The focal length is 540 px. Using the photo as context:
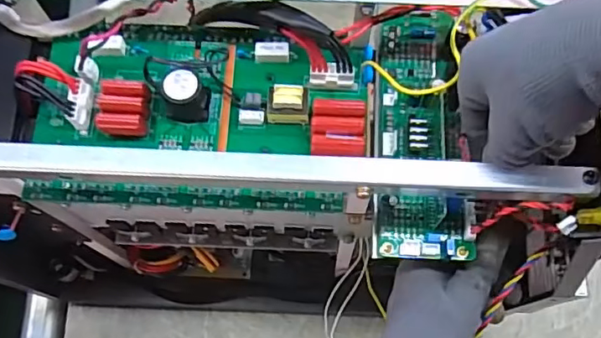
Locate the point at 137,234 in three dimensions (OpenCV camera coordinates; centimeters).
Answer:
(-13.1, 5.4, 43.5)

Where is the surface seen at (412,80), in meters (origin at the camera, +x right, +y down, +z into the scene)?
(0.077, -0.059, 0.377)

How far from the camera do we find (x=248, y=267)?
56.4 cm

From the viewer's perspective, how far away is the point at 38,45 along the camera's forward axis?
38.4cm

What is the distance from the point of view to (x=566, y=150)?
0.275 metres

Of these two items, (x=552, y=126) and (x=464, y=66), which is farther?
(x=464, y=66)

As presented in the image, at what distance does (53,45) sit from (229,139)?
0.143 meters

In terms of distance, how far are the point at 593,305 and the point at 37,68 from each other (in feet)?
1.796

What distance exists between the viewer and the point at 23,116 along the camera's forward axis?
0.364m

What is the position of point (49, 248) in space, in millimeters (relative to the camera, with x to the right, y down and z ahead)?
(-251, 81, 538)

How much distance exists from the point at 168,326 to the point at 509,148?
1.357 ft

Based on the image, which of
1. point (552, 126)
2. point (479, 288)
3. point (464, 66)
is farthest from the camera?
point (479, 288)

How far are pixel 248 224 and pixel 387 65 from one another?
159 millimetres

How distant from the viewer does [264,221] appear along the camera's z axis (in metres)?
0.421

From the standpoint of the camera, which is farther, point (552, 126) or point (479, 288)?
point (479, 288)

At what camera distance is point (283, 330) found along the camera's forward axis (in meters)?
0.548

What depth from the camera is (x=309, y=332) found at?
1.787 feet

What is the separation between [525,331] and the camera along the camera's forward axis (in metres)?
0.538

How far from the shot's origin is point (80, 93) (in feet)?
1.155

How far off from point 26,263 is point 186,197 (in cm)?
27.1

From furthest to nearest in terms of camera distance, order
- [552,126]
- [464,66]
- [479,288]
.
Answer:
1. [479,288]
2. [464,66]
3. [552,126]

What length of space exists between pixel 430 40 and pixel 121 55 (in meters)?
0.213
